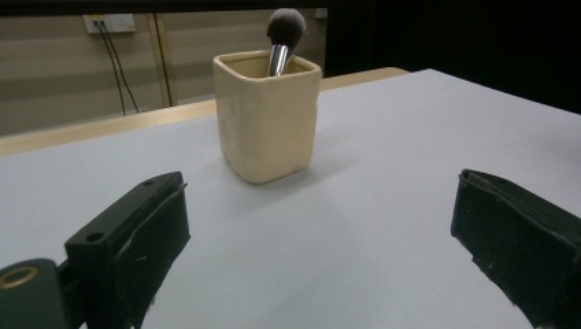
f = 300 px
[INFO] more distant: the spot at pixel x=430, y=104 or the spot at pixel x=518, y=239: The spot at pixel x=430, y=104.
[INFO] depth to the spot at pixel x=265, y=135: 0.259 metres.
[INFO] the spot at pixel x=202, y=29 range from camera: 1.400 metres.
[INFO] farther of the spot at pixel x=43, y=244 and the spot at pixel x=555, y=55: The spot at pixel x=555, y=55.
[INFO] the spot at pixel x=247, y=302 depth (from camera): 0.195 metres.
